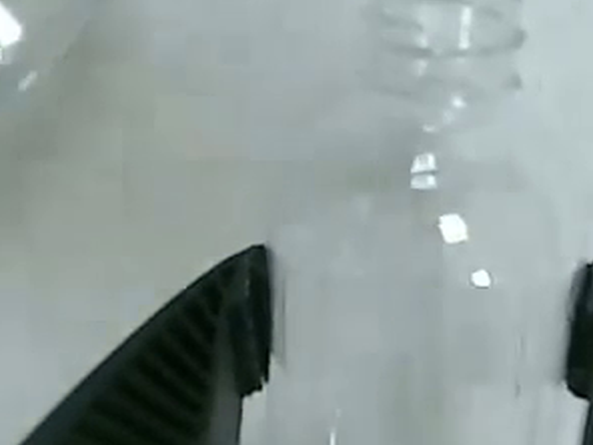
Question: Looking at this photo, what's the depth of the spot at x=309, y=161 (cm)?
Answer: 14.8 centimeters.

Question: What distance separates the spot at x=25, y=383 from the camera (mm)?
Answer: 178 millimeters.

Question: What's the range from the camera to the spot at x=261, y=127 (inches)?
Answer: 5.8 inches.

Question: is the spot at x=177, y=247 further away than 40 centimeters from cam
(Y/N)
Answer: N.

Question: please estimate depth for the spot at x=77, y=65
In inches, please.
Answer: 5.8 inches.

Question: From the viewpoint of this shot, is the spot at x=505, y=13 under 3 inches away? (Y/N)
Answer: N.

